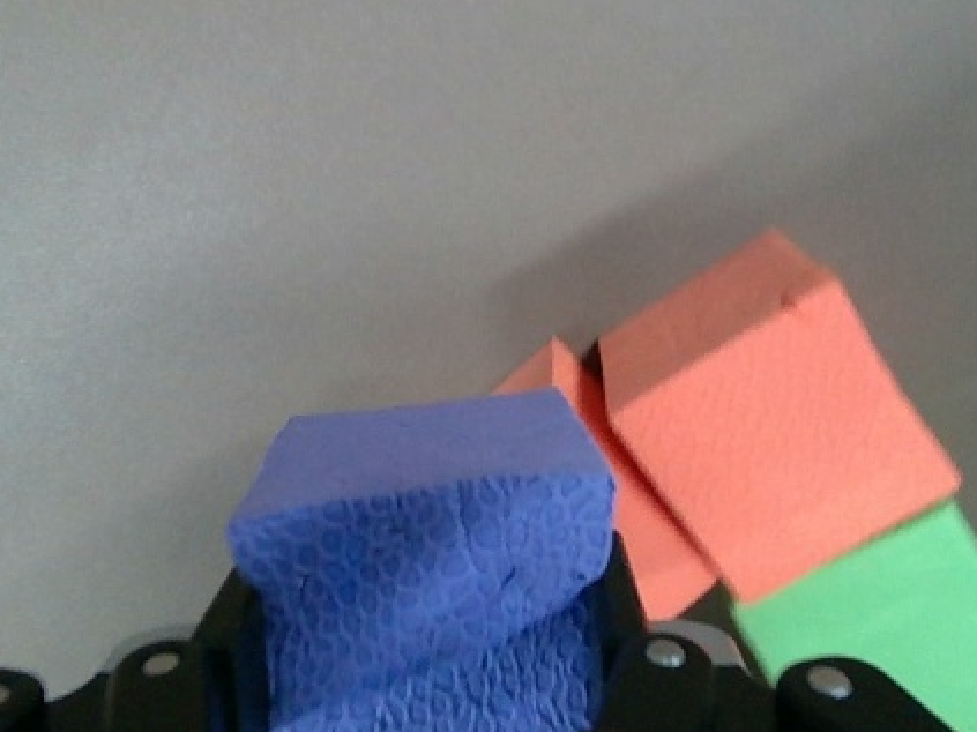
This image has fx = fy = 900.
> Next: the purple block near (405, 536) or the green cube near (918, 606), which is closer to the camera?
The purple block, I think.
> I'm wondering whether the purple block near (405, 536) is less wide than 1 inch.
no
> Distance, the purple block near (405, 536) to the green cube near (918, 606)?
Approximately 0.147 meters.
